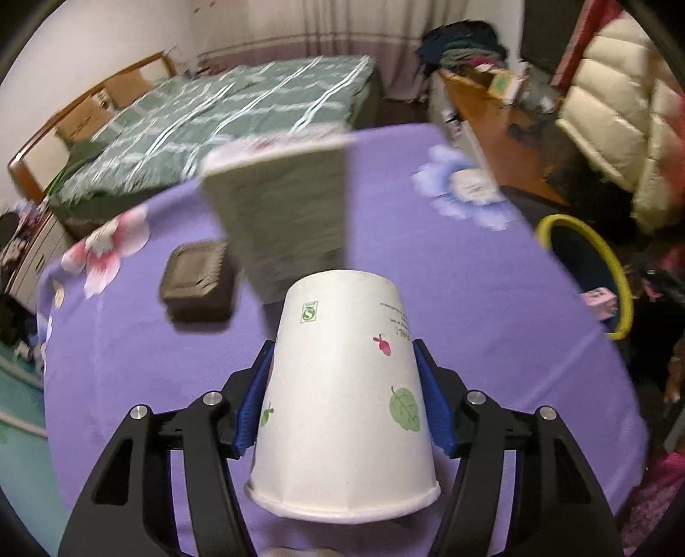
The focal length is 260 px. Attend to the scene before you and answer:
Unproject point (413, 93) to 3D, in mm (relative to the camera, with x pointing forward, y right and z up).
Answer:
(2148, 770, 1961)

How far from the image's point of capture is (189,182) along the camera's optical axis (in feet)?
0.814

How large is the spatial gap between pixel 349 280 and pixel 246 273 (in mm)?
81

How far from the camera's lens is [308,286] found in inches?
4.10

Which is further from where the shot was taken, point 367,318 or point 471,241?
point 471,241

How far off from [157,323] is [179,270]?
0.053 meters

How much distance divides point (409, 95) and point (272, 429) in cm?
299.7

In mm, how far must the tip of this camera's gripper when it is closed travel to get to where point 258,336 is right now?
75

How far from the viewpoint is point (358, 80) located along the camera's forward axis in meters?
1.074

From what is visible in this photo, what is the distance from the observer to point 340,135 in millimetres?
108

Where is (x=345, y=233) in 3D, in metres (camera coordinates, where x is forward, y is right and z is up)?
(0.152, 0.003, 0.028)

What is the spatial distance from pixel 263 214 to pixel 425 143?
0.270 meters

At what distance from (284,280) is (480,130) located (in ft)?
3.238

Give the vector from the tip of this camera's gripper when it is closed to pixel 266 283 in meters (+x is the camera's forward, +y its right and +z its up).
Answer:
(0.038, -0.048, 0.034)

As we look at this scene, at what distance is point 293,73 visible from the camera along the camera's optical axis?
118.9 cm

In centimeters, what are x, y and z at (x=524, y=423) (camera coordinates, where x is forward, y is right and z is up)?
(5.8, 5.8, -4.4)

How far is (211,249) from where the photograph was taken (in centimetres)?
19.0

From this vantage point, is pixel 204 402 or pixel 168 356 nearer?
pixel 204 402

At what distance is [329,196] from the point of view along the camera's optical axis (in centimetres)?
12.6

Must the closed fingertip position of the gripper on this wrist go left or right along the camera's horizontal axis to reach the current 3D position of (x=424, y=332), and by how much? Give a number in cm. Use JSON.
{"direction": "right", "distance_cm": 6.0}

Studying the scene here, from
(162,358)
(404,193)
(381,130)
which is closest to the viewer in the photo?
(162,358)

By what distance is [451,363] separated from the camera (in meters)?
0.166

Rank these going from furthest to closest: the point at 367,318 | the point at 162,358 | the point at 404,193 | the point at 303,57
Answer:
1. the point at 303,57
2. the point at 404,193
3. the point at 162,358
4. the point at 367,318

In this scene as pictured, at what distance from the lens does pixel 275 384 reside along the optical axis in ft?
0.263

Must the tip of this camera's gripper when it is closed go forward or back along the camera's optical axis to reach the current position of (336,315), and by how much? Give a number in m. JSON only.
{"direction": "back", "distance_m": 0.039}

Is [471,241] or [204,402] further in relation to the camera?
[471,241]
